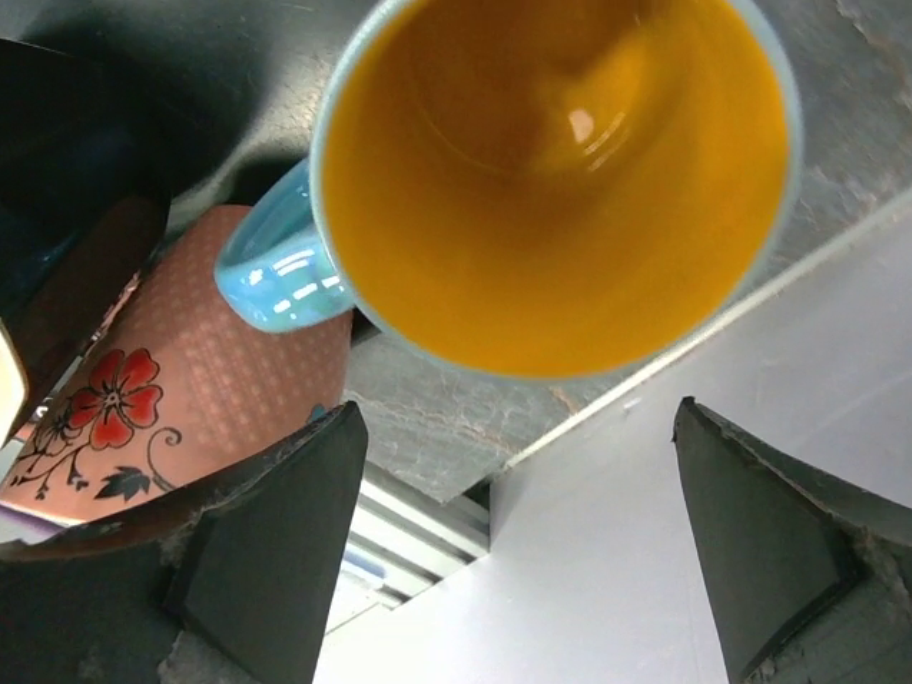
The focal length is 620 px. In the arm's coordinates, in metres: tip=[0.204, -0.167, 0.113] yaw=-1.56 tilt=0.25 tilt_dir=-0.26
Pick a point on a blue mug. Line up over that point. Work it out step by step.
Blue mug: pixel (537, 226)
Spot straight below the gripper: (501, 216)
Error right in the picture ≈ 0.009 m
Error up in the picture ≈ 0.020 m
Picture right, in the arm's axes = (cos(yaw), sin(yaw)) = (cos(-1.56), sin(-1.56)) = (0.011, -1.000)
Picture up, in the arm's axes = (-sin(yaw), cos(yaw)) = (1.000, 0.011)
Move = error right * picture right + error up * picture up = 0.009 * (0.011, -1.000) + 0.020 * (1.000, 0.011) = (0.020, -0.009) m
Goal = tip + move = (0.204, -0.167) + (0.020, -0.009) = (0.224, -0.176) m
Length of the move = sqrt(0.020^2 + (-0.009)^2) = 0.022 m
Lined up to begin with (within 0.02 m)? 0.022 >= 0.02, so no
